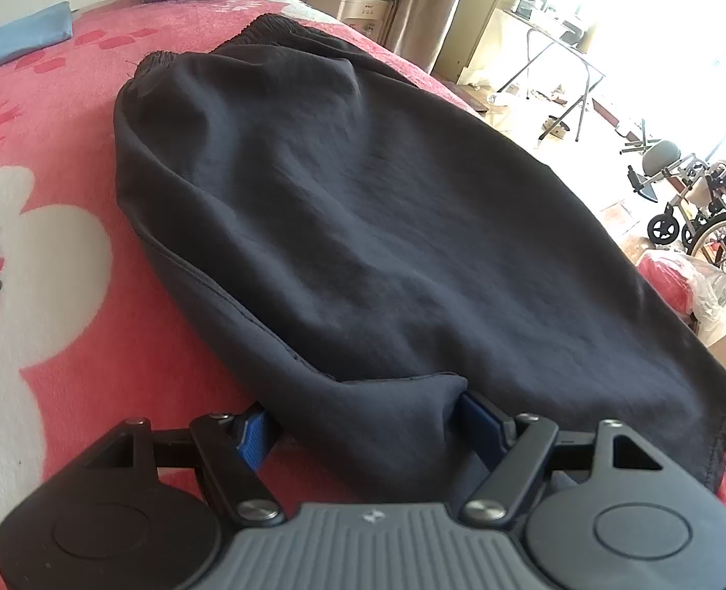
- pink floral blanket position in the image: [75, 327]
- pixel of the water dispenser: Not found
